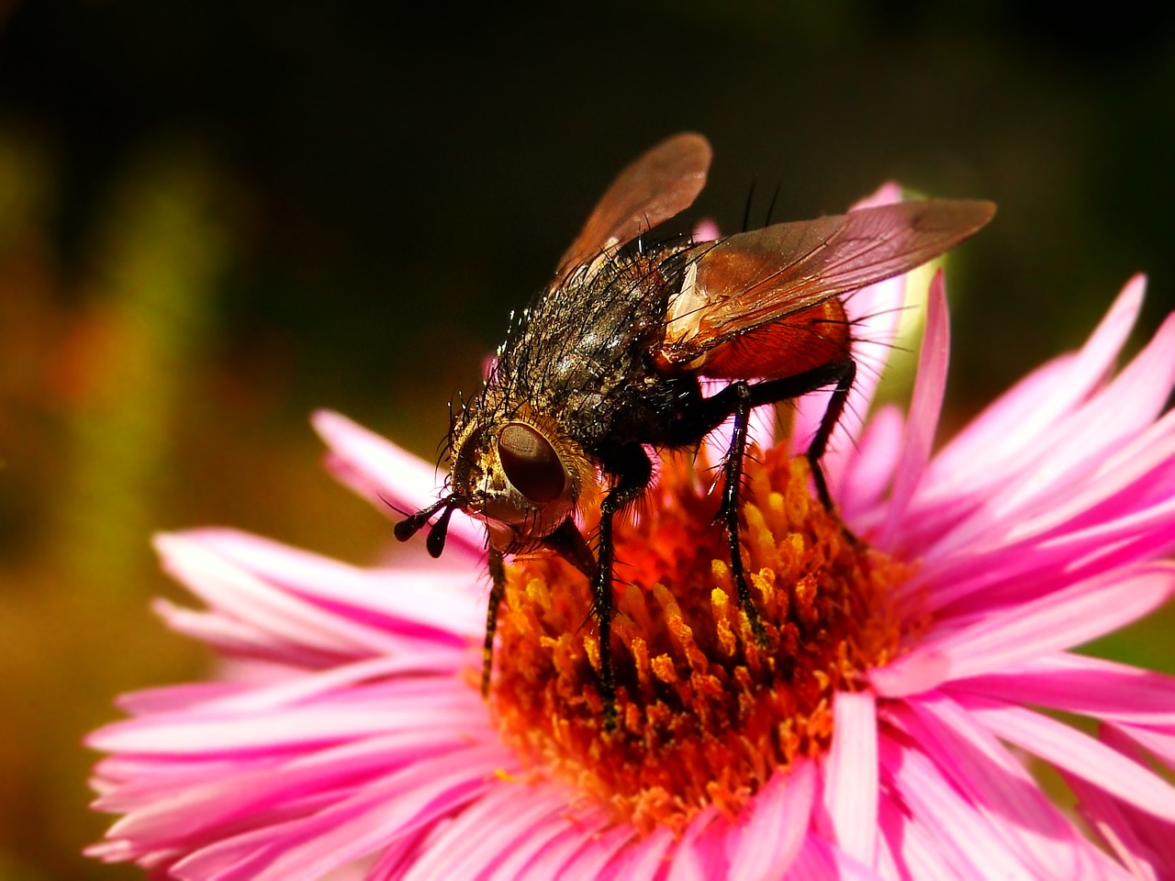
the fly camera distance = 4 cm
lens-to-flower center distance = 4 cm
